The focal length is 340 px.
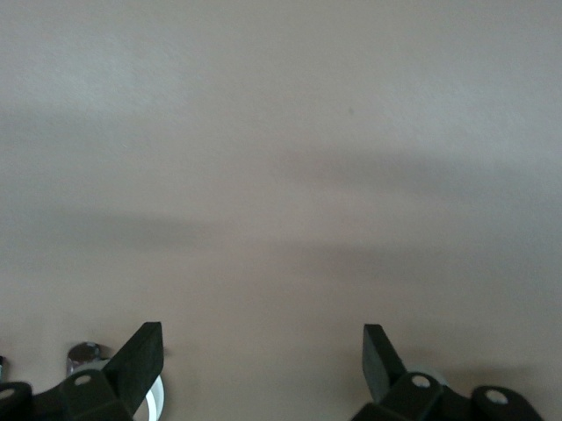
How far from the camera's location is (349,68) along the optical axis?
0.956ft

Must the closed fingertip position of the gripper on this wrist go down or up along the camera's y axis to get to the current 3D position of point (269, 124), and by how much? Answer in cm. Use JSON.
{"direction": "up", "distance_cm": 14.1}

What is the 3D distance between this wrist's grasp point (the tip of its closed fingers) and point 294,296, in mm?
182

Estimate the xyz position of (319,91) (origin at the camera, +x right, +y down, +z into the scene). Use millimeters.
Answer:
(31, -107, 295)

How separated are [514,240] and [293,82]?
265 millimetres

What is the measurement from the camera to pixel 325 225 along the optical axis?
326 mm

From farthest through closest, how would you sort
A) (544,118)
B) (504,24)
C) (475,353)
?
1. (475,353)
2. (544,118)
3. (504,24)

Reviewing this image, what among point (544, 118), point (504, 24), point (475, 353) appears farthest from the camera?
point (475, 353)

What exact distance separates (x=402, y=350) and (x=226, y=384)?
0.636 feet

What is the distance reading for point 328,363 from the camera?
36.6cm

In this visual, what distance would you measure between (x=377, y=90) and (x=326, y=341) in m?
0.25

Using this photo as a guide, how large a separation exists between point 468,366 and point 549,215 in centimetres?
18.1

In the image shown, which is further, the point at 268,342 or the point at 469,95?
the point at 268,342

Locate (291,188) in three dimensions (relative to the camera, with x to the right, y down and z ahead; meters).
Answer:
(0.008, -0.024, 0.316)

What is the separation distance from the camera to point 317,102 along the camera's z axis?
0.30 metres

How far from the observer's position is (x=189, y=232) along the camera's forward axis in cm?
32.5

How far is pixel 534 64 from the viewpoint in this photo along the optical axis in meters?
0.29

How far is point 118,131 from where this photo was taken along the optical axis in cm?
29.9

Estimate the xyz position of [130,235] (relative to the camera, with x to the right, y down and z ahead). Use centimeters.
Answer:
(-14.6, 2.0, 32.4)

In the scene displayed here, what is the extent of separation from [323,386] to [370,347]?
0.897 feet

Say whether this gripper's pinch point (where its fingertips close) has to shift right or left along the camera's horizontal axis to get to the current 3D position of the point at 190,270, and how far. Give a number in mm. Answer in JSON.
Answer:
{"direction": "left", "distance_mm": 82}

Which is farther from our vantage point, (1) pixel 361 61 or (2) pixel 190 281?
(2) pixel 190 281

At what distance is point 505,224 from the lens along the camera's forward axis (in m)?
0.33

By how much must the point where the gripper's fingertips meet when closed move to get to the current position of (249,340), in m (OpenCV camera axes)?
(-0.025, 0.070, 0.192)

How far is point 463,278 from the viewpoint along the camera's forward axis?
0.34 m
